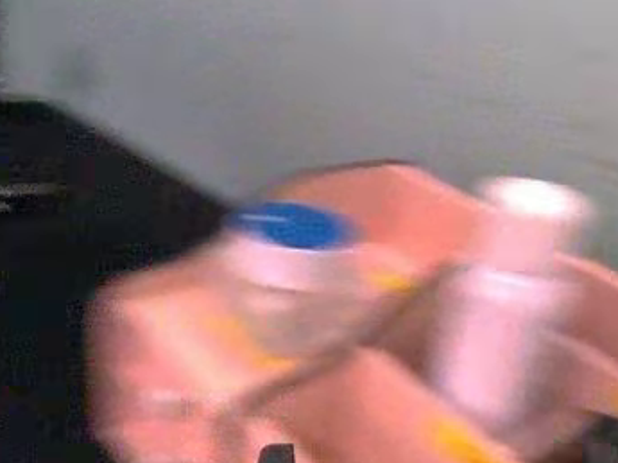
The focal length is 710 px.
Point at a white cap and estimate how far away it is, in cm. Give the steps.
Position in the image: (536, 219)
Edge pixels: (527, 274), (539, 179)
Span in pixels = sqrt((539 - 527)**2 + (274 - 179)**2) = 96 px
Real span ~ 3.7 cm
Depth = focal length * real span / span in pixels = 710 * 3.7 / 96 = 27.4 cm
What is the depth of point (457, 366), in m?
0.285
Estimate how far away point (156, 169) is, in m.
0.725
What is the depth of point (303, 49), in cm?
57.0
